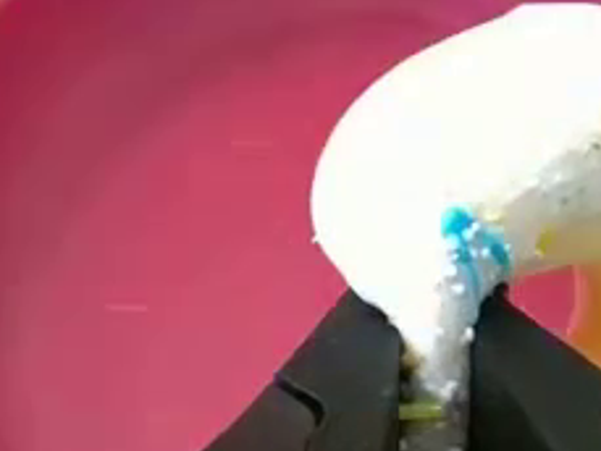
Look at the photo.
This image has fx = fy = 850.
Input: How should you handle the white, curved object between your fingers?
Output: Hold it with a gentle, steady grip so that you don't crush or drop it.
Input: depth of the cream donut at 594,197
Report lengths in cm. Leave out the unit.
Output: 9.5
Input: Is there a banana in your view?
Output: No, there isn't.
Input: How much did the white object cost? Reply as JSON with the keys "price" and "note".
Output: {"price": null, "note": "The photo can't show what it cost."}
